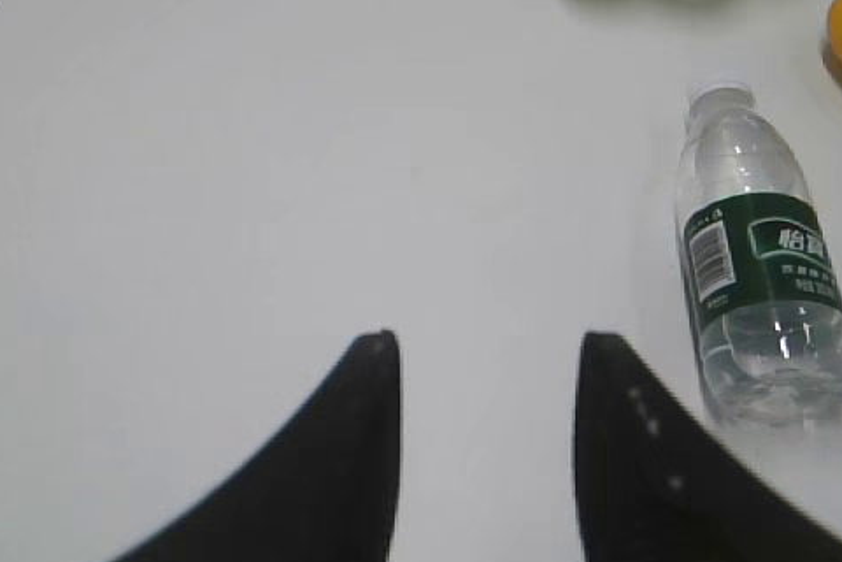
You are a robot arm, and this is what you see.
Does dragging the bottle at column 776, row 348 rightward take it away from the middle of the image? yes
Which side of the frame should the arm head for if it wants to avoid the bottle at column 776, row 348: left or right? left
